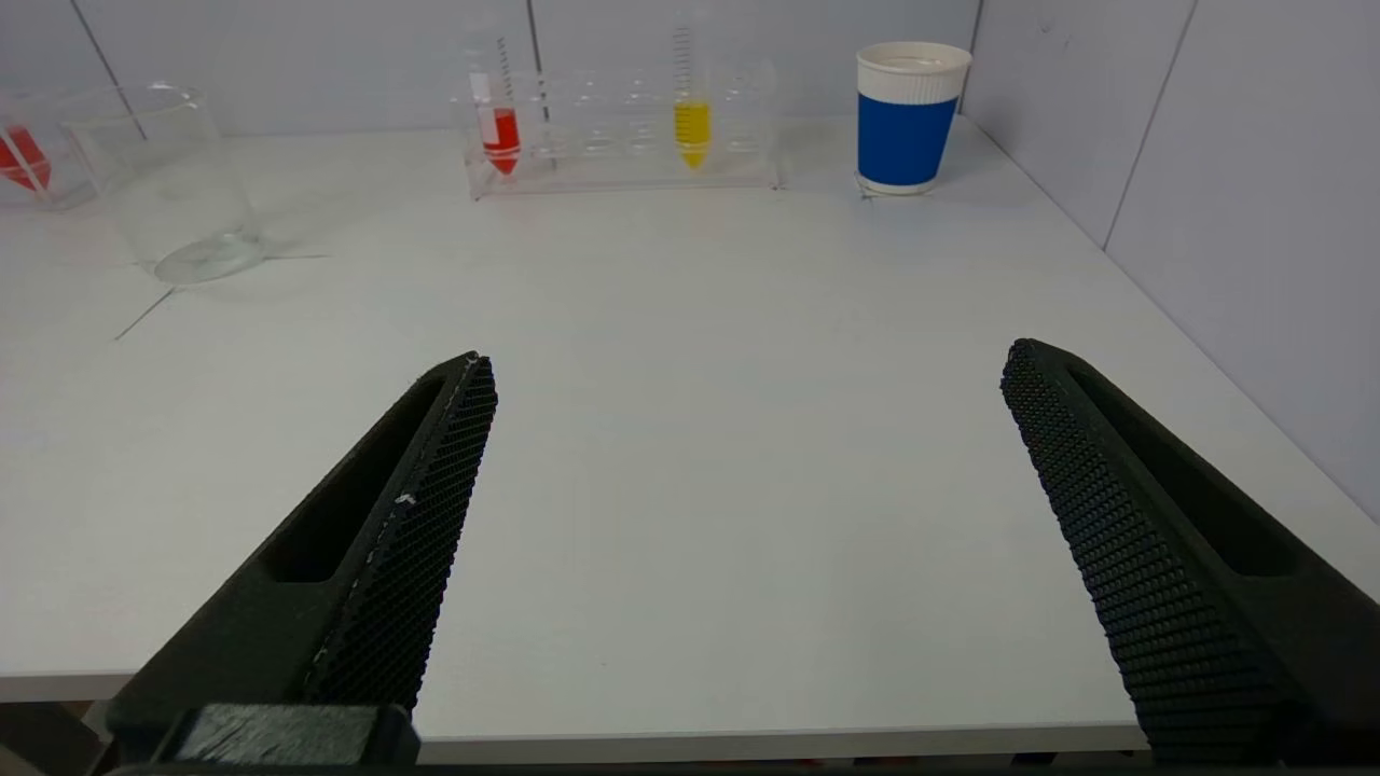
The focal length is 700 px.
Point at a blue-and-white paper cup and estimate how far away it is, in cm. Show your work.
Position in the image: (912, 73)
Endpoints: (858, 118), (951, 118)
Size in pixels = 951 - 858 = 93 px
Real size: about 6.3 cm
Distance = focal length * real size / size in pixels = 700 * 6.3 / 93 = 47.4 cm
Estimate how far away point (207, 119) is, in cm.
41.7
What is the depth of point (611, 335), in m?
0.388
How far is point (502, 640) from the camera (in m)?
0.243
